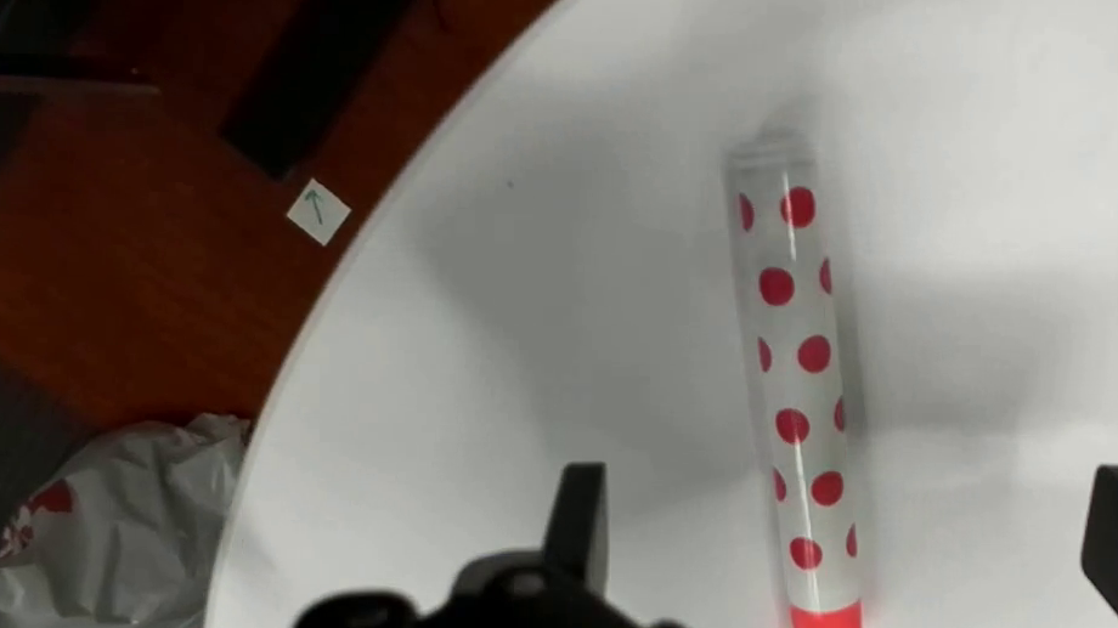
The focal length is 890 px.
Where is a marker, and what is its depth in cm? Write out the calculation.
Pixel: (801, 406)
Edges: (755, 411), (844, 401)
Span in the image = √((844 − 755)² + (411 − 401)²) = 90 px
Physical span ≈ 2.1 cm
Depth = focal length × physical span / span in the image = 890 × 2.1 / 90 = 20.8 cm
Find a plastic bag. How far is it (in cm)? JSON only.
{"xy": [99, 612], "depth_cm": 83.2}
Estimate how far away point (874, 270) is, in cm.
19.8
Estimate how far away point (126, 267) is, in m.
0.99
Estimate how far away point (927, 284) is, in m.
0.20
